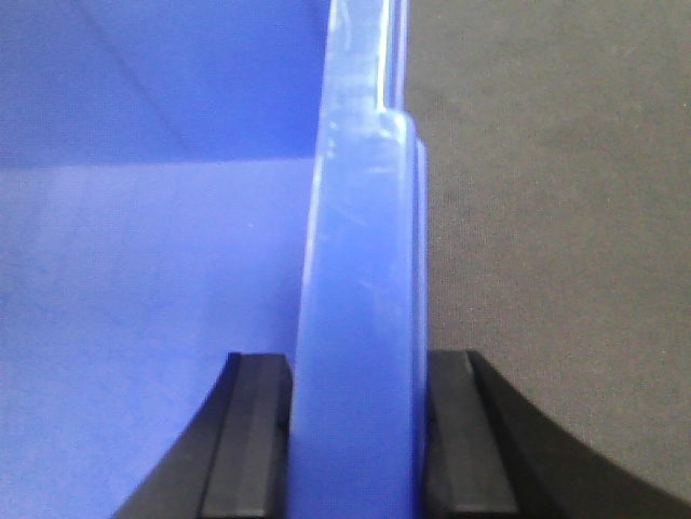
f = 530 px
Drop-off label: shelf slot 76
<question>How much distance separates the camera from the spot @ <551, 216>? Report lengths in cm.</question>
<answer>about 48.3 centimetres</answer>
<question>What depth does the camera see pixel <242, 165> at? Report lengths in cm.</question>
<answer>about 32.7 centimetres</answer>
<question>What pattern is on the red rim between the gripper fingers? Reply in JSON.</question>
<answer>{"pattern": null, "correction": "The rim between the fingers is plain blue, not red."}</answer>
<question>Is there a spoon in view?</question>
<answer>No, no spoon.</answer>
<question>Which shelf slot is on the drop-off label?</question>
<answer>Slot 76.</answer>
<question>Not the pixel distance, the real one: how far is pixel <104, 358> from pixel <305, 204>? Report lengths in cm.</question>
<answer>about 14.0 centimetres</answer>
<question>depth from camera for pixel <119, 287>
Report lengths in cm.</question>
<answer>about 31.1 centimetres</answer>
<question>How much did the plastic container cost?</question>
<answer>Can't tell from the photo.</answer>
